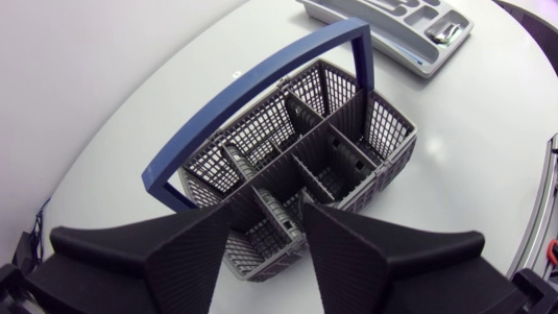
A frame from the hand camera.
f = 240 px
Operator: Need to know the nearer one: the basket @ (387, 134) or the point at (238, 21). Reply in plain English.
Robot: Weighing the basket @ (387, 134) against the point at (238, 21) for camera distance, the nearer is the basket @ (387, 134).
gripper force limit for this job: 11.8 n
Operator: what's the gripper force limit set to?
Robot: 11.8 n
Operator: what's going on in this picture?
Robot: a robot's dark gripper fingers are pointed at a grey dishwasher-style cutlery basket with a blue handle, sitting on a white table with a grey tray in the background.
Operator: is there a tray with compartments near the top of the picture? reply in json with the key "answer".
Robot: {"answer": "yes"}
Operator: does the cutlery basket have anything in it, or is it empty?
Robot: the basket looks empty.
